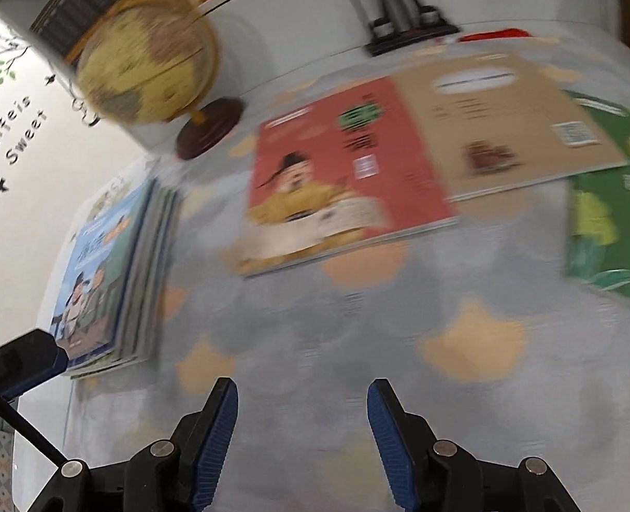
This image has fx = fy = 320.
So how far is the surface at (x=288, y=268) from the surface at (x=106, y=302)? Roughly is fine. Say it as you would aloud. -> one hundred seventy-two millimetres
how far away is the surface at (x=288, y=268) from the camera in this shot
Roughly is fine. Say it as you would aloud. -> two hundred thirty-five millimetres
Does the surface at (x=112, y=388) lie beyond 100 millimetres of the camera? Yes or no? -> yes
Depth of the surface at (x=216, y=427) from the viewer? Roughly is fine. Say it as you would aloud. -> eighty-four millimetres
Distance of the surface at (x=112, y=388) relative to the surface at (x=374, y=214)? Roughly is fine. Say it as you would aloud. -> two hundred ninety-three millimetres
